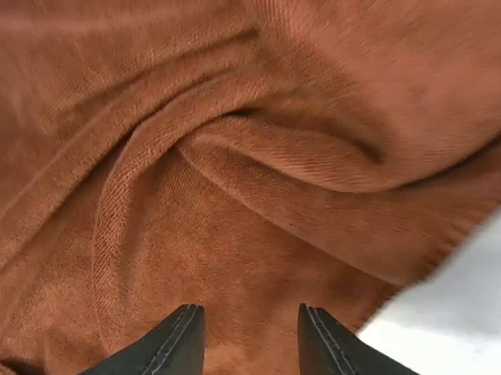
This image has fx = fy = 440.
How far from the tips of my gripper is the brown cloth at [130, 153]? (in m) 0.080 m.
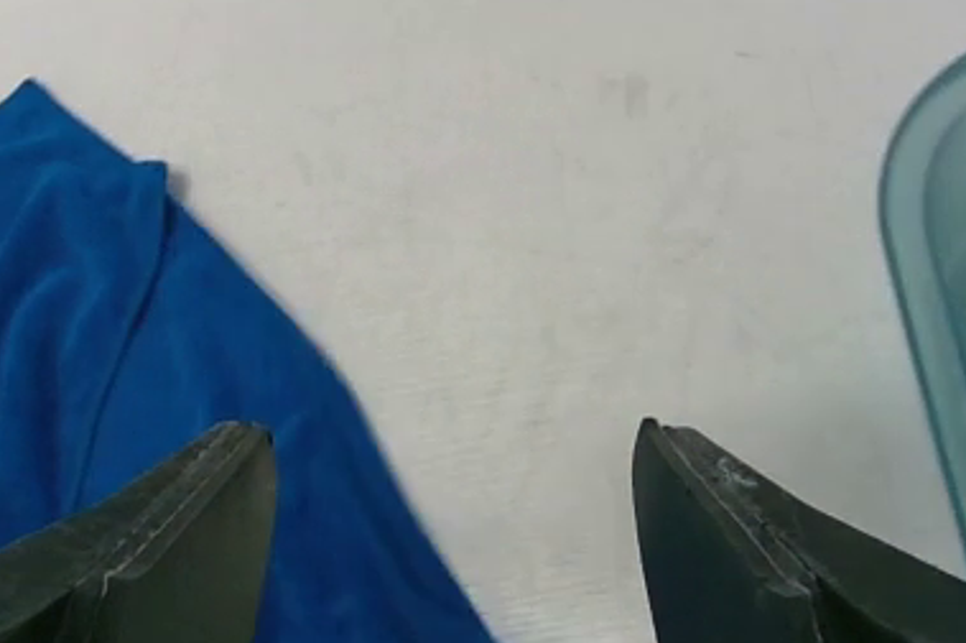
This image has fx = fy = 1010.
How far from the tips of my gripper is the blue towel at [87, 327]? (in m) 0.387 m.
